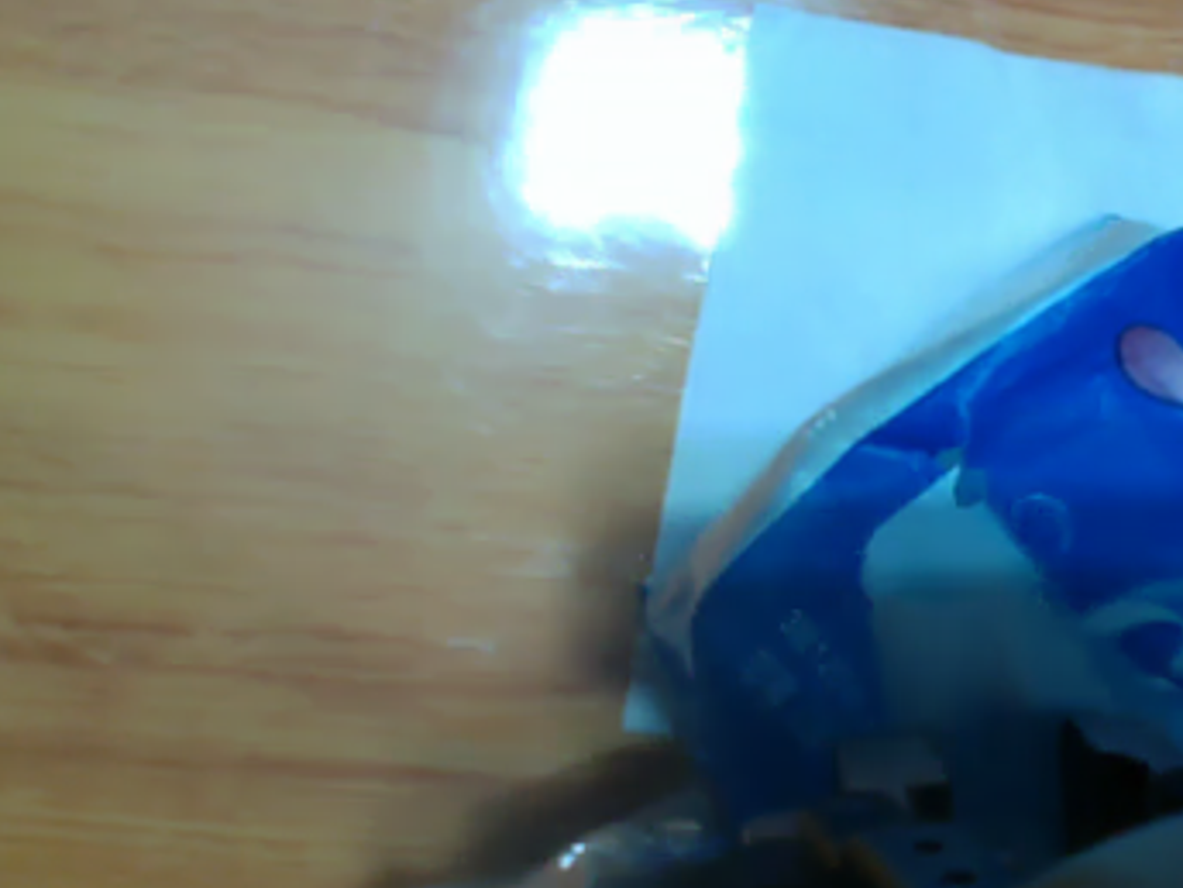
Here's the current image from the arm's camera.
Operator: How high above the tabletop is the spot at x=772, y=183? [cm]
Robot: 0.0 cm.
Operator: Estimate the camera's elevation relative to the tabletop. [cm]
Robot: 24.6 cm.
